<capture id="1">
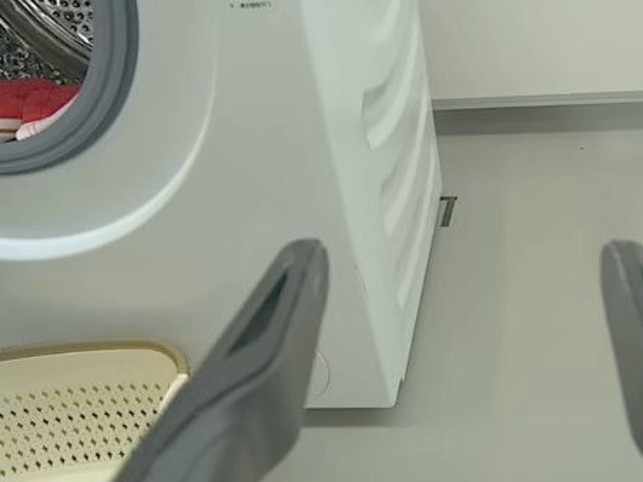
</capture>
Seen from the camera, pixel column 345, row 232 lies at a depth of 574mm.
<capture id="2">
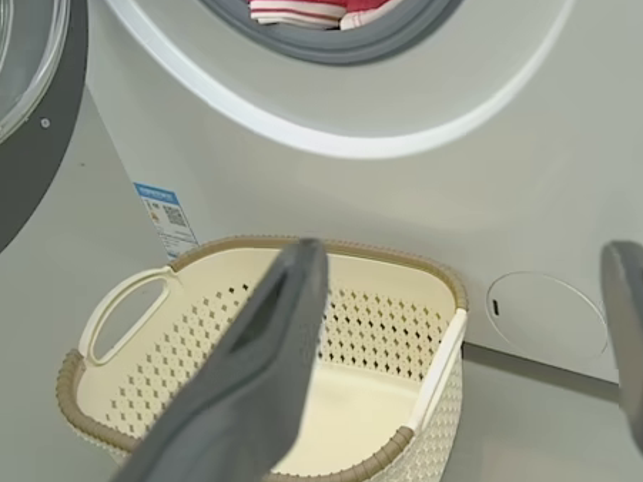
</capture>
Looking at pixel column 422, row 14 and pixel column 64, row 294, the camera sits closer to pixel column 422, row 14.
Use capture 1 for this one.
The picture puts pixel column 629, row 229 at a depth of 898mm.
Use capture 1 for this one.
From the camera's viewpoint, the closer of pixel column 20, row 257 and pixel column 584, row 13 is pixel column 20, row 257.
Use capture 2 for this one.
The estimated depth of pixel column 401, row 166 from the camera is 566mm.
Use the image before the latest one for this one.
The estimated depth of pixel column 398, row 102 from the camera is 760mm.
